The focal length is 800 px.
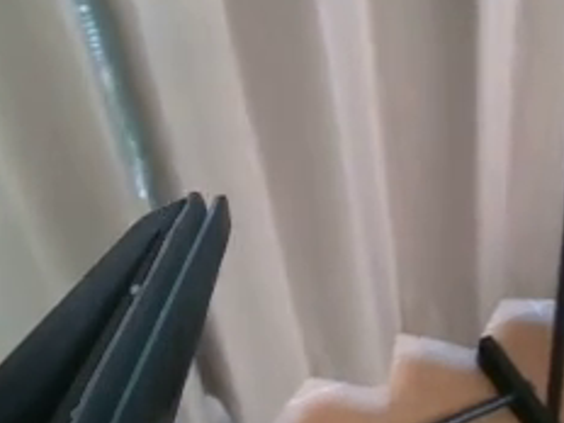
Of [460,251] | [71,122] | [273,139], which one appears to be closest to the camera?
[71,122]

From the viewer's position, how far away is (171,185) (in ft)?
2.898

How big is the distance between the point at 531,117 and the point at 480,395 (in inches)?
17.61

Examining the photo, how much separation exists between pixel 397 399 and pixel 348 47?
0.593 metres

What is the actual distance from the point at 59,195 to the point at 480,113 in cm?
50.0

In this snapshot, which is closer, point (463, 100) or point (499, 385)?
point (463, 100)

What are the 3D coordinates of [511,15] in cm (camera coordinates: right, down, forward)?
(30.1, -25.9, 101.7)

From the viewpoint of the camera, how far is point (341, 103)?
0.933 meters

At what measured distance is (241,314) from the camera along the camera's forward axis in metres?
1.047

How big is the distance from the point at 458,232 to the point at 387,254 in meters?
0.108

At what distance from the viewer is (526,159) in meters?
1.153

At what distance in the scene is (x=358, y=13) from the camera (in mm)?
933

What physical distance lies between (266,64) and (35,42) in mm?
236

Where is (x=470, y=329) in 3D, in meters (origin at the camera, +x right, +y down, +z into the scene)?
(0.303, 0.191, 1.246)

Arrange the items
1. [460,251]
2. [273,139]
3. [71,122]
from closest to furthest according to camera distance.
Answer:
[71,122]
[273,139]
[460,251]

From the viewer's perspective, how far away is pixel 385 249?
1.141m

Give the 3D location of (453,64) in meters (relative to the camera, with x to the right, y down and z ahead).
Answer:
(0.211, -0.182, 0.963)

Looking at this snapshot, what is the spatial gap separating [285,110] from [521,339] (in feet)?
2.064

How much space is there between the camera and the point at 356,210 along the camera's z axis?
1016mm

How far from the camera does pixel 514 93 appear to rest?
109.1 cm

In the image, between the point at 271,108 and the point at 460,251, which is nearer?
the point at 271,108

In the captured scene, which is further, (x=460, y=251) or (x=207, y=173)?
(x=460, y=251)

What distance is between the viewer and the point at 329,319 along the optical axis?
1.149 metres
